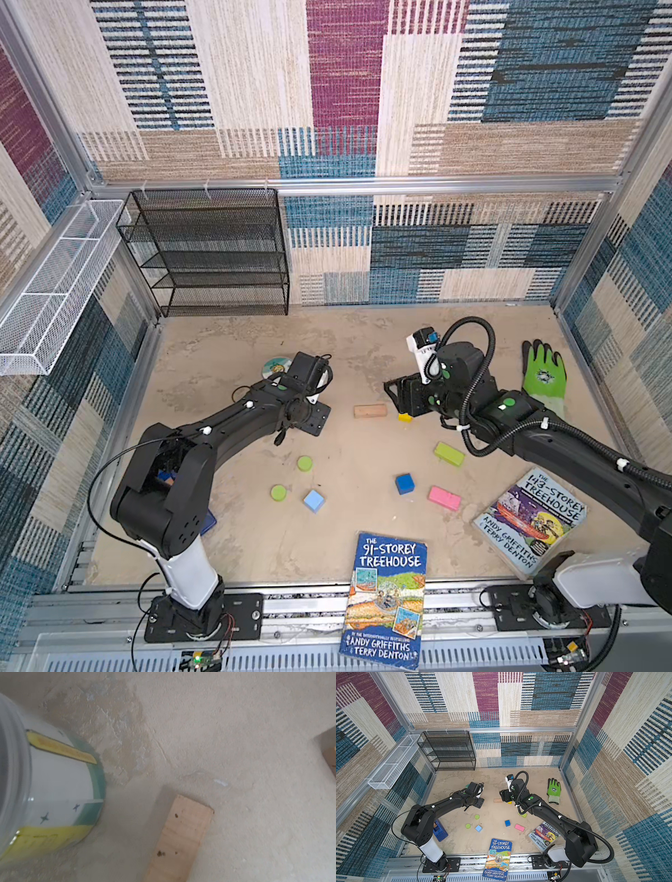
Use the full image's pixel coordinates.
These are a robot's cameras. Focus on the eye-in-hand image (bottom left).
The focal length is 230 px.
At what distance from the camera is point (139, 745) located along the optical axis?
164mm

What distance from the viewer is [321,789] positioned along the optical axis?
14.0 cm

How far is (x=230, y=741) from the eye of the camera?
0.153 metres

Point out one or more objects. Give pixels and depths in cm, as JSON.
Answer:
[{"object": "tan bar", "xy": [172, 863], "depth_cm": 13.7}]

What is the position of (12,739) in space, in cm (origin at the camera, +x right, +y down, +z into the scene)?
(-6.0, -1.4, 9.1)

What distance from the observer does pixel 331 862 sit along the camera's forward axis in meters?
0.134

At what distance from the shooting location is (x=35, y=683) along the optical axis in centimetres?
18.5

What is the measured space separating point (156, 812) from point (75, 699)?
3.98 inches

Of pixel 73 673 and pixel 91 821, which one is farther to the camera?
pixel 73 673

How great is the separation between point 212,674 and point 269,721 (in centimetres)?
4.9

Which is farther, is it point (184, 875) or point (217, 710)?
point (217, 710)

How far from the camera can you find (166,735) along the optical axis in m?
0.161

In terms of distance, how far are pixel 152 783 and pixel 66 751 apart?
0.057 metres

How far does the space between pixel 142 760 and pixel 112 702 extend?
0.047 metres

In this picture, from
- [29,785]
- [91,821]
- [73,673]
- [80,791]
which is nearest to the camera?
[29,785]

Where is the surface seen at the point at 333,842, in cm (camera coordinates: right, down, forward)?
(10.0, 3.7, 13.5)

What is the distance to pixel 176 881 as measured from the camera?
13.6cm

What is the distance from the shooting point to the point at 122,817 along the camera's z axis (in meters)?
0.161
